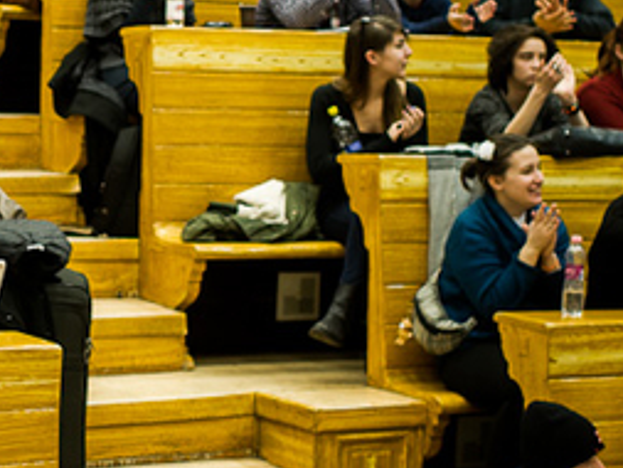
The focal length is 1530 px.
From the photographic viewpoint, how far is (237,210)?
185 inches

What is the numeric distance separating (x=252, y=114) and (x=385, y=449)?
125 cm

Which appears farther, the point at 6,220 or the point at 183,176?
the point at 183,176

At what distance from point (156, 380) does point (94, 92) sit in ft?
3.45

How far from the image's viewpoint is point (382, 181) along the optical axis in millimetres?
4418

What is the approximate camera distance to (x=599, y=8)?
19.3 feet

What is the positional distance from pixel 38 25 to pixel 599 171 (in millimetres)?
2142

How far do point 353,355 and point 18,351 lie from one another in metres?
1.92

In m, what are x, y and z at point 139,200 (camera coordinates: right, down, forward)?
(-0.55, -0.10, 4.90)

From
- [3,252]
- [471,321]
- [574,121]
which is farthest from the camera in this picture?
[574,121]

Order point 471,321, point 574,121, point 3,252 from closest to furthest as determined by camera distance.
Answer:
point 3,252, point 471,321, point 574,121

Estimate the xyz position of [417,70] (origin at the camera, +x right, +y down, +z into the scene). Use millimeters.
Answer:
(349, -550, 5250)

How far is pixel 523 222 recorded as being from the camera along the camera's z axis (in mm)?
4403

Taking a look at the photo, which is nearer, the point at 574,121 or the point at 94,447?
the point at 94,447

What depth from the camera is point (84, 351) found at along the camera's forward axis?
3.76 m

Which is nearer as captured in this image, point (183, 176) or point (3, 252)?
point (3, 252)

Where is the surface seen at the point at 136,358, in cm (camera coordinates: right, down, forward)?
(-51, 36, 447)

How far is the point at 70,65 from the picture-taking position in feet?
16.5

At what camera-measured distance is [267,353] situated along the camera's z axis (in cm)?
499

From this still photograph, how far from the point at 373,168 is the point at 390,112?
53cm

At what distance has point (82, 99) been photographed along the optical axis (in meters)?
4.93

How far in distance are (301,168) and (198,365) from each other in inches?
31.4

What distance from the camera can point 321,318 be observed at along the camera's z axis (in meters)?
4.90
